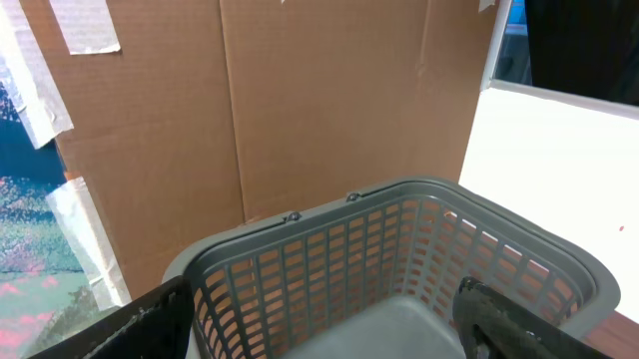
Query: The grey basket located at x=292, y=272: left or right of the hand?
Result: left
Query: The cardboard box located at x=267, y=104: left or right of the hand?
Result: left
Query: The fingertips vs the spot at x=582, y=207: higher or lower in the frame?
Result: lower
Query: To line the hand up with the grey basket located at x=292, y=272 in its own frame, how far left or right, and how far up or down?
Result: left by 1.6 inches, down by 9.4 inches
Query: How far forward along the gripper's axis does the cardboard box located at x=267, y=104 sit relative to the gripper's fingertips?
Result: 16.0 inches
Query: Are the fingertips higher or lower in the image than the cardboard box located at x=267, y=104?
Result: lower
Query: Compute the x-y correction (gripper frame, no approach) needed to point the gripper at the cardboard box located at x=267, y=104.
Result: left by 3.2 inches, down by 1.5 inches
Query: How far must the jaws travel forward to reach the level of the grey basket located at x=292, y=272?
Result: 10.8 inches
